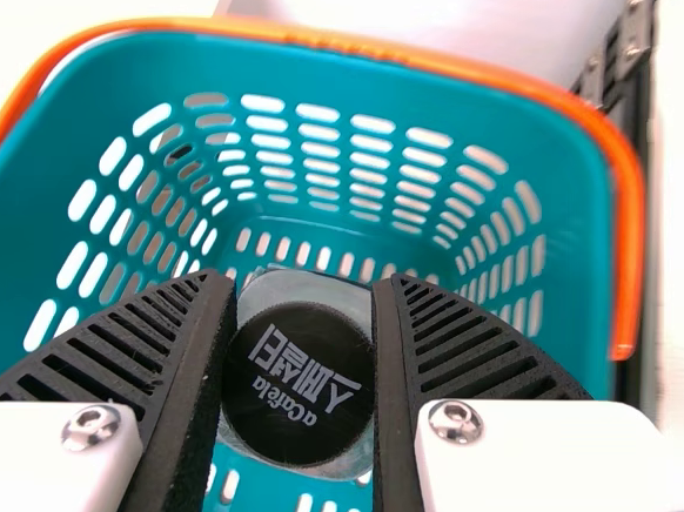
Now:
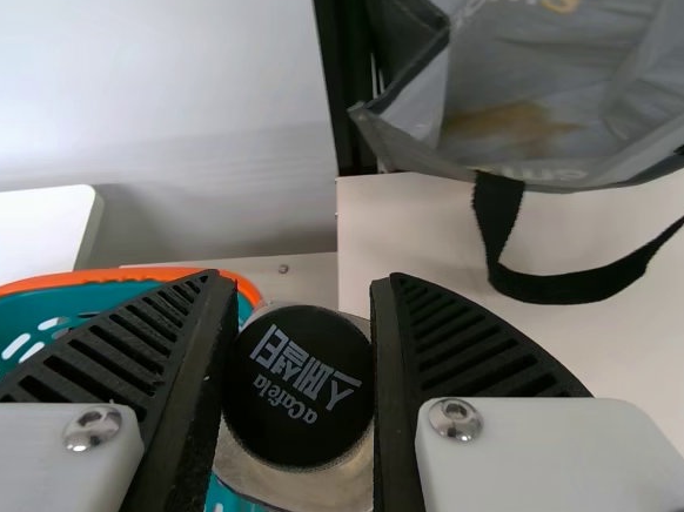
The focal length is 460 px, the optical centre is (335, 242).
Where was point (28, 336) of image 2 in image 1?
[168, 110]
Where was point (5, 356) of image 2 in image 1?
[136, 131]
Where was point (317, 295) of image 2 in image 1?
hidden
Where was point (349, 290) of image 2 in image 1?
[679, 163]
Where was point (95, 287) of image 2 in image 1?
[304, 52]
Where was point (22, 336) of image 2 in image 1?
[161, 107]
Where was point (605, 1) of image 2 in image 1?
out of view
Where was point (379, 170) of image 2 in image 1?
out of view
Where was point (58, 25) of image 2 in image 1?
out of view
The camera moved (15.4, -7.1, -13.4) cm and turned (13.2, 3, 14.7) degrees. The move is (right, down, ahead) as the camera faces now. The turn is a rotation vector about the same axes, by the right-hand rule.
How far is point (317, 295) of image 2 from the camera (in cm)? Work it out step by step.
In image 1: hidden, so can't triangulate
Depth ≈ 56.2 cm
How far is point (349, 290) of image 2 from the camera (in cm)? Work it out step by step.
In image 1: (679, 163)
Lens distortion: small
With the camera's turn undone = (679, 163) rotated by (-13.2, -3, -14.7) degrees = (617, 194)
Parallax in x = 617 - 349 = 268 px
Pixels from centre = 617 - 335 = 282 px
Depth = (focal length · move right - pixels from centre · move ahead) / parallax = (460 · 15.4 - 282 · (-13.4)) / 268 = (7084 - (-3778.8)) / 268 = 10862.8 / 268 = 40.5 cm
